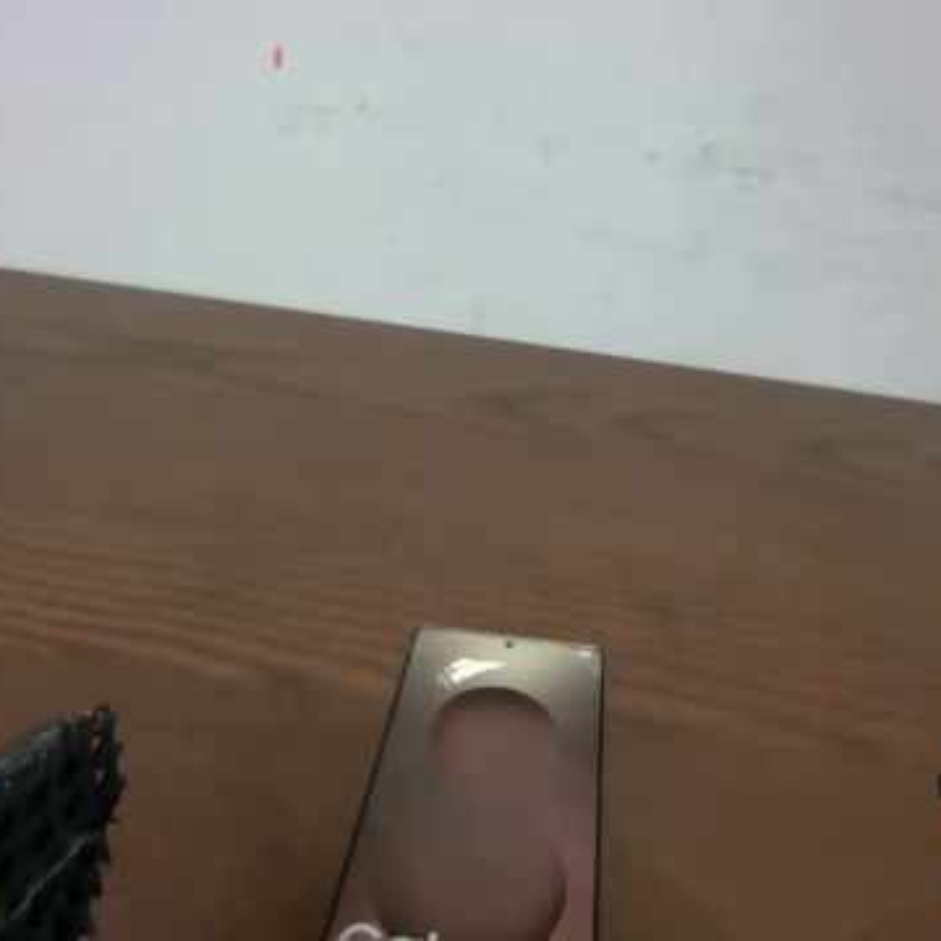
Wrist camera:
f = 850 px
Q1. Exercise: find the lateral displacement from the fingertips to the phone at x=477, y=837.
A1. 2.4cm to the left.

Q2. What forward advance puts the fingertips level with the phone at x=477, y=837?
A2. About 11.5cm.

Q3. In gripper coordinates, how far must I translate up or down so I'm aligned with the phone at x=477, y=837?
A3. 14.5cm down.

